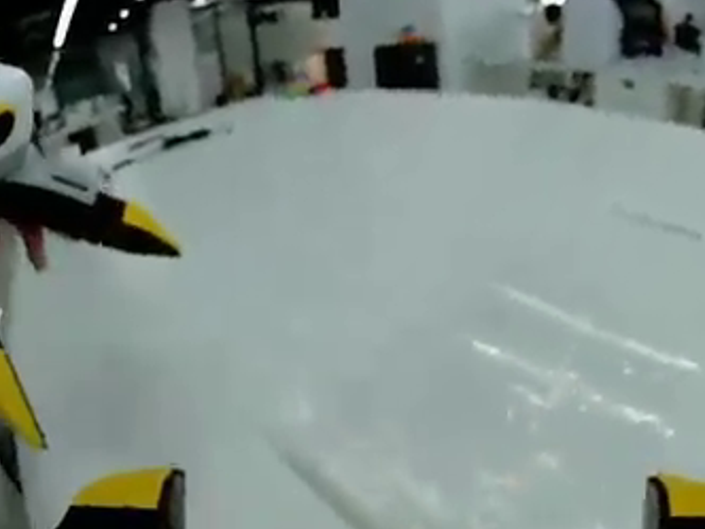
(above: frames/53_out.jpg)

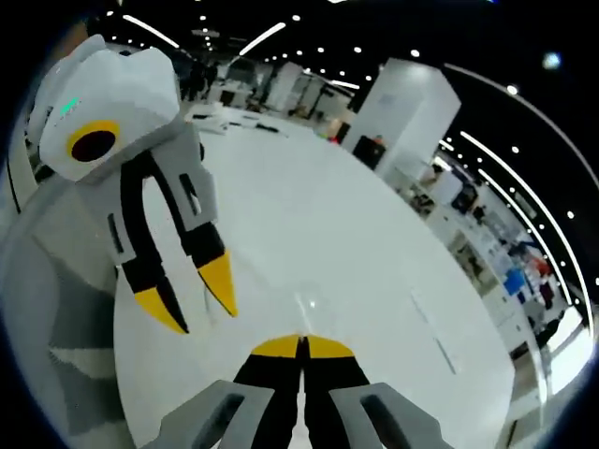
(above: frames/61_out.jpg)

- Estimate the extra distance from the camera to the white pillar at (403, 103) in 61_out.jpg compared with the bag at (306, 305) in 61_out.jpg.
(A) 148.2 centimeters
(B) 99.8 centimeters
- (A) 148.2 centimeters
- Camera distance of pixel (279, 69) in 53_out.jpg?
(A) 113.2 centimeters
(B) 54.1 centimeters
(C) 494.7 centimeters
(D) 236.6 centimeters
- (C) 494.7 centimeters
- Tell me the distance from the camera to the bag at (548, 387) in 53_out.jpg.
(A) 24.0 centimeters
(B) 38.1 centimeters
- (A) 24.0 centimeters
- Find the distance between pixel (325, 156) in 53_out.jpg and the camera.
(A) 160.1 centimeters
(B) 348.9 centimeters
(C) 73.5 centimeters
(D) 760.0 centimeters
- (C) 73.5 centimeters
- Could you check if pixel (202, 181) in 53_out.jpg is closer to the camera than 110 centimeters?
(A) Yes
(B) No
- (A) Yes
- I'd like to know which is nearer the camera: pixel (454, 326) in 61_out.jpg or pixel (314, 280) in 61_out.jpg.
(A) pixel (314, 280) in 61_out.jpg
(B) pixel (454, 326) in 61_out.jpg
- (A) pixel (314, 280) in 61_out.jpg
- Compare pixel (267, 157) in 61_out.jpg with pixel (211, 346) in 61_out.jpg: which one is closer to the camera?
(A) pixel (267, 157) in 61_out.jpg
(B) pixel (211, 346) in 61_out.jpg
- (B) pixel (211, 346) in 61_out.jpg
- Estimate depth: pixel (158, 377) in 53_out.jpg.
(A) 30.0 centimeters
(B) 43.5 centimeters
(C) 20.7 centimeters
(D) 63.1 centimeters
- (A) 30.0 centimeters
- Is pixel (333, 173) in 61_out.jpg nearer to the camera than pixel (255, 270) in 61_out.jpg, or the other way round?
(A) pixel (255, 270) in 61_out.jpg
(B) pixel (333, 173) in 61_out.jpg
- (A) pixel (255, 270) in 61_out.jpg
